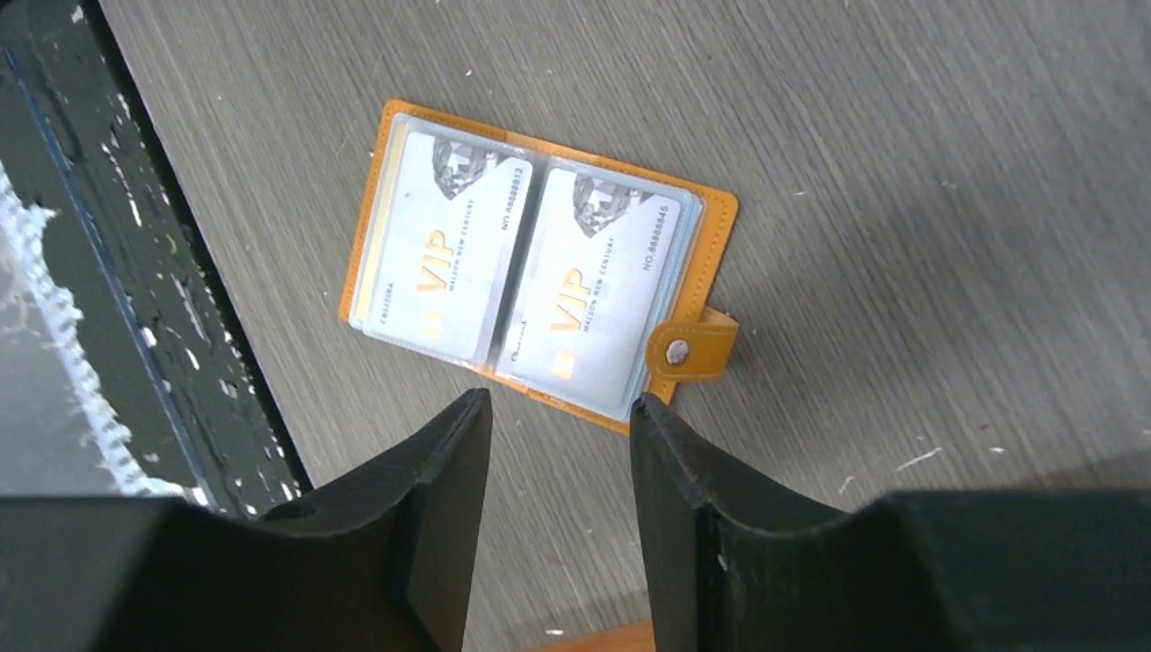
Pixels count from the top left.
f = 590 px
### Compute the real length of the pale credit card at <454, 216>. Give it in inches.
roughly 3.4 inches

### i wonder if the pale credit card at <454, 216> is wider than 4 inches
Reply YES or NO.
NO

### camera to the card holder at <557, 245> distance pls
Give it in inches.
roughly 9.2 inches

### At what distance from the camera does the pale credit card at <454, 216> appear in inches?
roughly 9.4 inches

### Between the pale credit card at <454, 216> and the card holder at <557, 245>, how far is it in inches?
roughly 1.7 inches

